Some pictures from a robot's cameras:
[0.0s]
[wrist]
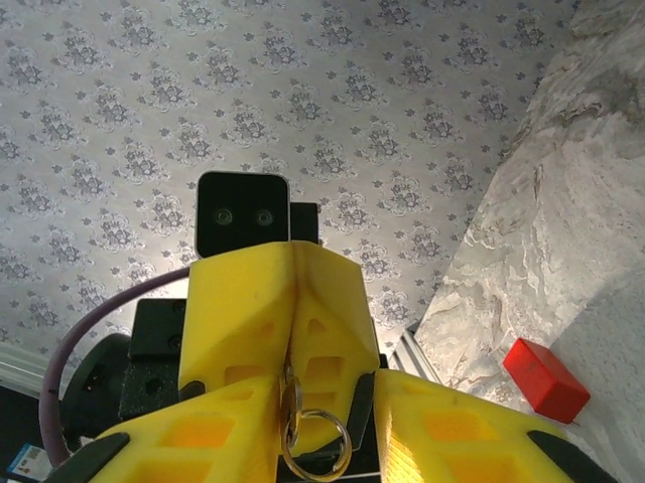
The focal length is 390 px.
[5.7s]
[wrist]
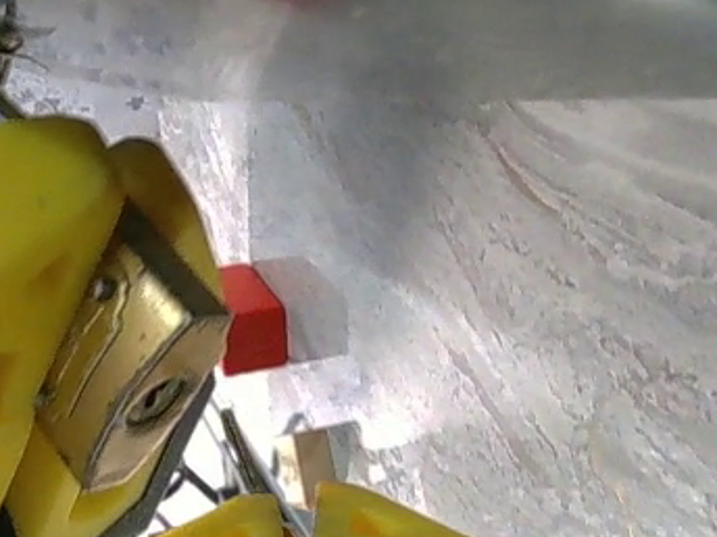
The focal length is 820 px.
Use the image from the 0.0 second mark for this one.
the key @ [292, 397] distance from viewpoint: 92 millimeters
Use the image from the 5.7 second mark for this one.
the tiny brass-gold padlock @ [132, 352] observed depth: 94 millimeters
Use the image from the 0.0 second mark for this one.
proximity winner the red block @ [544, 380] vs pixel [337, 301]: pixel [337, 301]
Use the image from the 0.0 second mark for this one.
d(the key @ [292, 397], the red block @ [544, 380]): 263 millimeters
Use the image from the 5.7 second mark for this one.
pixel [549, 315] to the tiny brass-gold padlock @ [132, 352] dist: 100 millimeters
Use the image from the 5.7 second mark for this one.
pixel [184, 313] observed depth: 92 millimeters
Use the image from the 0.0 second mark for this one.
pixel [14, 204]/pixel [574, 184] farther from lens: pixel [14, 204]
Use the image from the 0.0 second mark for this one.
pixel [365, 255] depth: 623 millimeters
